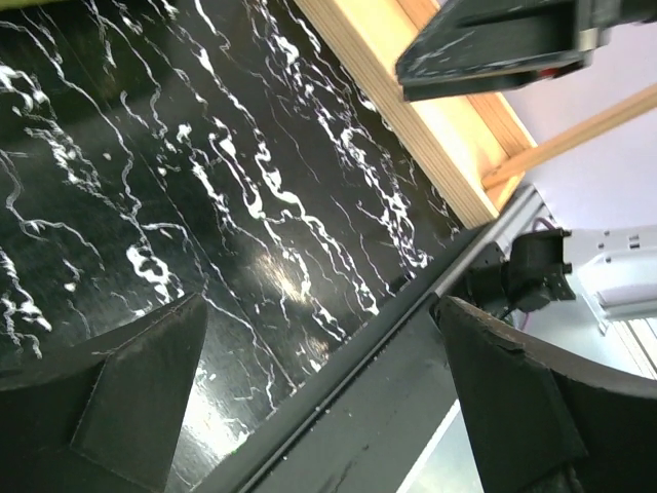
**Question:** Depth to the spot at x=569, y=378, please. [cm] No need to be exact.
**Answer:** 8

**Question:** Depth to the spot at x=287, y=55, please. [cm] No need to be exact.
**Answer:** 53

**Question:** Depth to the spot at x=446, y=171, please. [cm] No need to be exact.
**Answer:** 59

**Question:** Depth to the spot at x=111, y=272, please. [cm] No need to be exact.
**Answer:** 35

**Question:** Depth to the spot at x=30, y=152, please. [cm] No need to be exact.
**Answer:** 34

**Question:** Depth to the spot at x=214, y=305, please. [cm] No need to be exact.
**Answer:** 39

